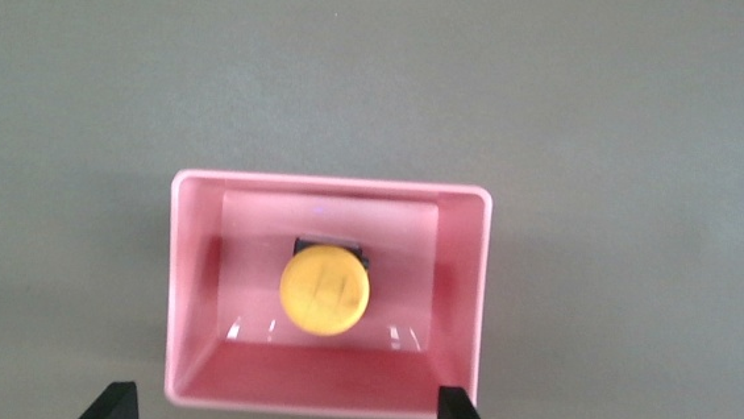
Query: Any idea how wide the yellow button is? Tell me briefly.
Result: The yellow button measures 3.9 centimetres across.
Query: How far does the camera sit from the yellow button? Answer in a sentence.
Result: The distance from the camera to the yellow button is 22.3 centimetres.
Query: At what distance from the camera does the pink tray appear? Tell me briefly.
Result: The camera depth at the pink tray is 28.7 centimetres.
